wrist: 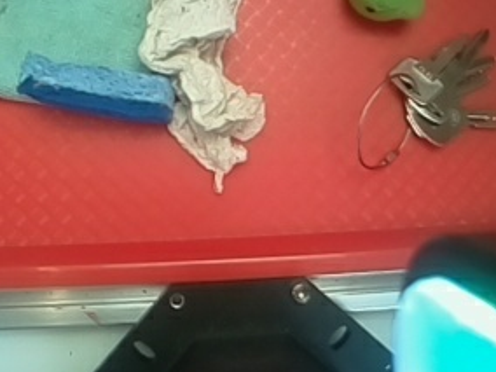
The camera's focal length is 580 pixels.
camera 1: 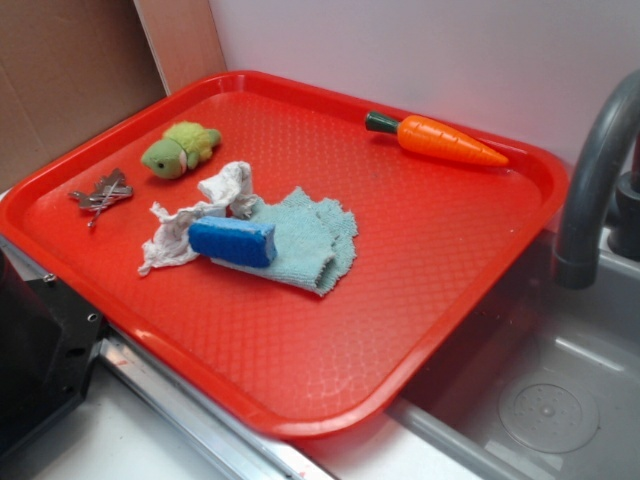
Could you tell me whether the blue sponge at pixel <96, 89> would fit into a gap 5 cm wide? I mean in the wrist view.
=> yes
